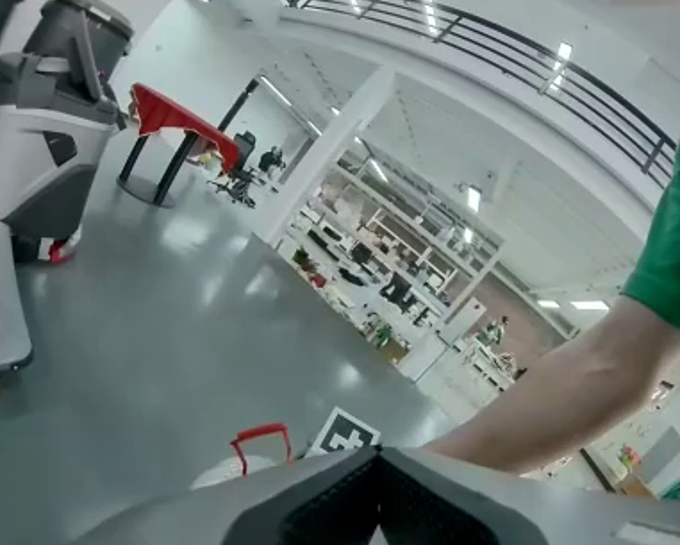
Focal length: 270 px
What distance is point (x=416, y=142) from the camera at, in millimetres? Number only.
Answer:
4492
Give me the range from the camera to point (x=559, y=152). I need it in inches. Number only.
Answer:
73.1
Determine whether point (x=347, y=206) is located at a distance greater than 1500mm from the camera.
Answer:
Yes.
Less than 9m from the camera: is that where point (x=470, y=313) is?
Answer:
Yes.
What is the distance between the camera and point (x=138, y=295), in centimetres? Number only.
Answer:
115.2
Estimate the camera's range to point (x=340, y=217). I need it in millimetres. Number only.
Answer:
2827
